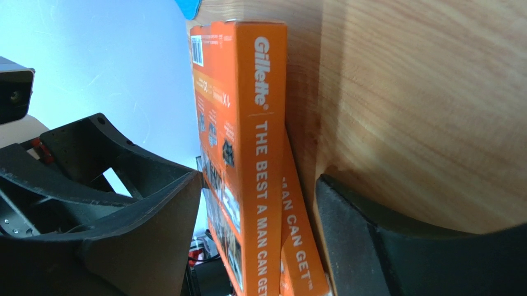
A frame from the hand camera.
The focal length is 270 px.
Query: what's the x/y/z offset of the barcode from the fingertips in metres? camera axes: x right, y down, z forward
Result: [-0.041, -0.083, 0.022]
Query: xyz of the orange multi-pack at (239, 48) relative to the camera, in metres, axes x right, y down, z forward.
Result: [-0.009, -0.040, 0.108]
